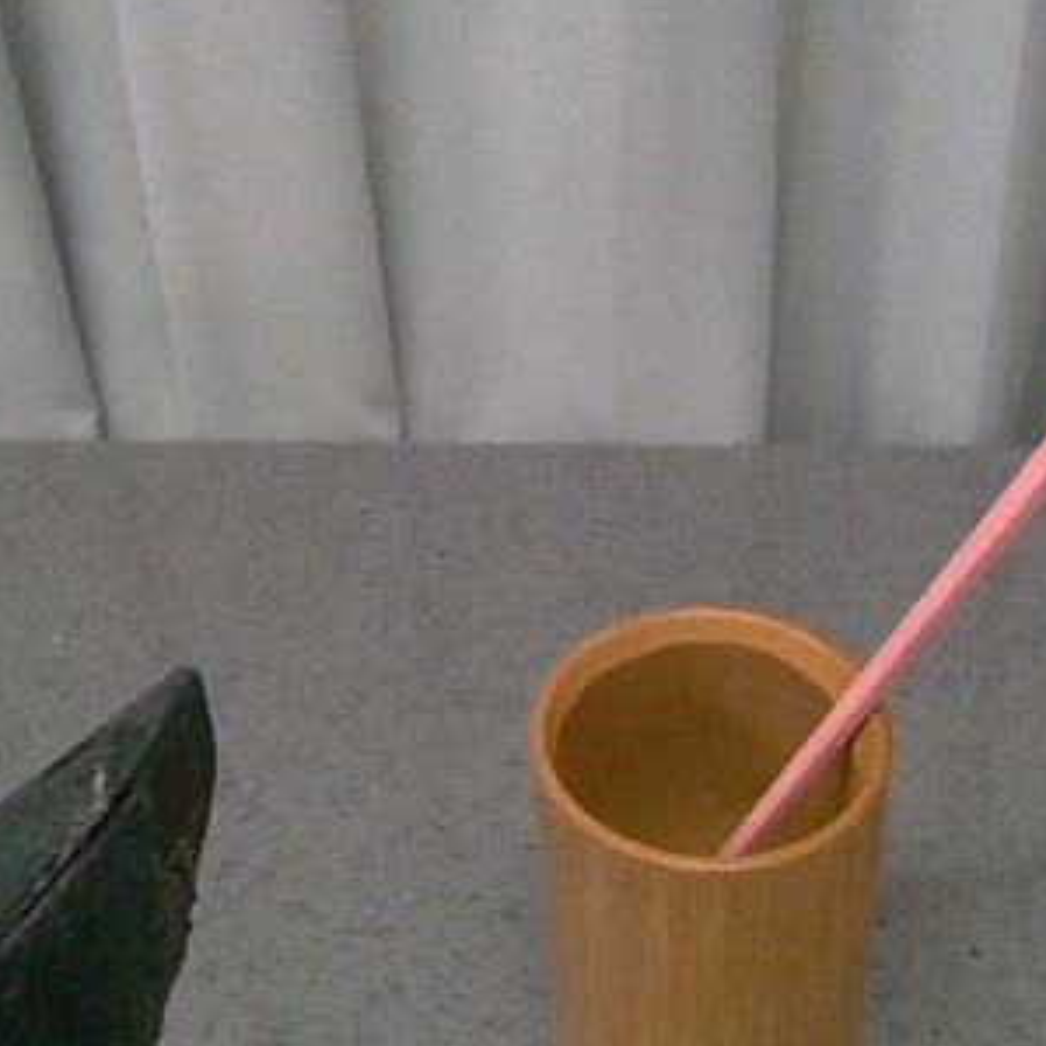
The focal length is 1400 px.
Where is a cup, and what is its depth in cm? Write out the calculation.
Position in the image: (704, 981)
Endpoints: (547, 911), (872, 911)
Apparent size = 872 - 547 = 325 px
Actual size ≈ 7.1 cm
Distance = focal length · actual size / apparent size = 1400 · 7.1 / 325 = 30.6 cm
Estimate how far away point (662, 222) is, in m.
0.588
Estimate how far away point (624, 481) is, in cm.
61.6
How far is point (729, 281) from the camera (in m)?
0.612
